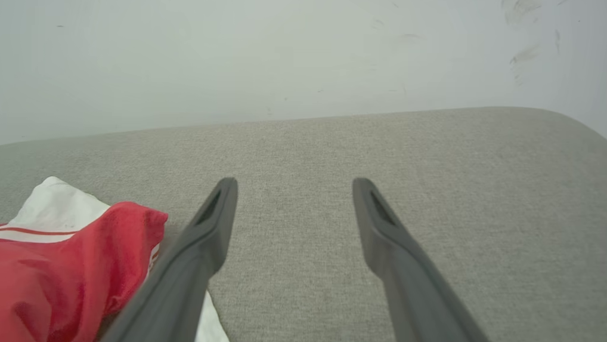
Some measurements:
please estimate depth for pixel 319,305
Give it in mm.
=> Estimated at 200 millimeters.
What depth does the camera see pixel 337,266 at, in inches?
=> It's roughly 8.7 inches from the lens.
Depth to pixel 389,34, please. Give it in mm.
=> Somewhere near 514 millimeters.
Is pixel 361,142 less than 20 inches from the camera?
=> yep
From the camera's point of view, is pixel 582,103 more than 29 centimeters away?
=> yep
